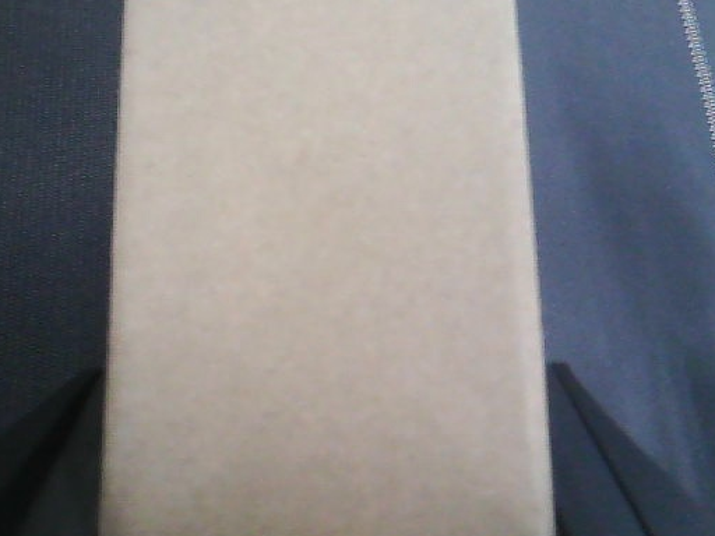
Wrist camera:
- Point x=267, y=56 is how far from the camera, in centimeters? Tell me briefly.
- Somewhere near 7.7 cm.
- Length of the straight line joining point x=293, y=505 and point x=527, y=193, in centimeters? Tell me briefly.
- Looks like 4.0 cm.
- How far into the scene is point x=11, y=468, counting from the camera, in centimeters? Tell me briefly.
- Depth: 7.1 cm.
- What's the camera depth reading for point x=293, y=505, in centimeters? Tell me briefly.
- Around 7.0 cm.
- How far does point x=527, y=193 lie from the point of view of this shot, in centimeters? Answer in a sentence.
- Point x=527, y=193 sits about 7.6 cm away.
- Give me the direct distance from point x=518, y=423 to point x=267, y=56. Report lengths in centimeters. Tell me briefly.
- Roughly 4.8 cm.
